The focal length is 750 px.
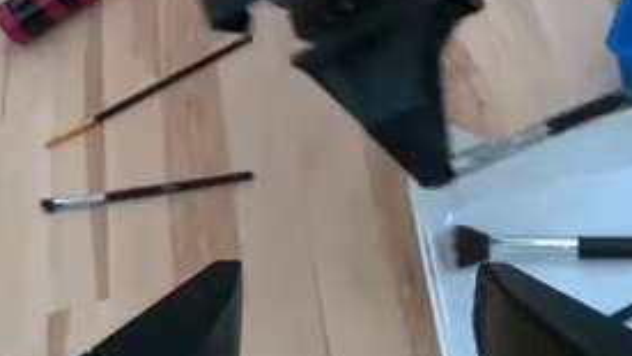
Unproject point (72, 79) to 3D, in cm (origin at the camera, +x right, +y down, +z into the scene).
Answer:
(-18.8, -7.6, 56.6)

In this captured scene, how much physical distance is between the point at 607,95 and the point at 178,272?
283 mm

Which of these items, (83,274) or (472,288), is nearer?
(472,288)

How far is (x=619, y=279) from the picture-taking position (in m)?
0.397

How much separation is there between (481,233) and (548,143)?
0.061 meters

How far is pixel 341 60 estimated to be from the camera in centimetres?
30.6

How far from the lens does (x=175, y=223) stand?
1.589 ft

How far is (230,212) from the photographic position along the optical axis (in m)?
0.478

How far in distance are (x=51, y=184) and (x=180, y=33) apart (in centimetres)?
14.7

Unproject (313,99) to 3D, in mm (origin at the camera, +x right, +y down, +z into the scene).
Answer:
(-2, -53, 503)

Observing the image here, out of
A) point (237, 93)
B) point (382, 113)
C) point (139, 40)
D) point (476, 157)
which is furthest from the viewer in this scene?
point (139, 40)

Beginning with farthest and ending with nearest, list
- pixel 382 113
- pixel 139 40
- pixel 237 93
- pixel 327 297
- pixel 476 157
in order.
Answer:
pixel 139 40
pixel 237 93
pixel 327 297
pixel 476 157
pixel 382 113

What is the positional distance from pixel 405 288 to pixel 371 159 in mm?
88

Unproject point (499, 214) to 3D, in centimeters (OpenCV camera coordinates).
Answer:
(10.4, 2.1, 42.9)

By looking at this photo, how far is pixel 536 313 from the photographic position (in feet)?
0.287

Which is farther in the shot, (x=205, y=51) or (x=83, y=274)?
(x=205, y=51)

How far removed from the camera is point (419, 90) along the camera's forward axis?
0.301 m

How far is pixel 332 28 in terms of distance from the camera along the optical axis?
29.1cm

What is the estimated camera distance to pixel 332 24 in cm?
29.0

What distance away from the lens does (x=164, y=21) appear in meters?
0.571

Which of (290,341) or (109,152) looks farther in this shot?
(109,152)

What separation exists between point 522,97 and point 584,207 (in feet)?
0.275

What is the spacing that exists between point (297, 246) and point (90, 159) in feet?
0.570
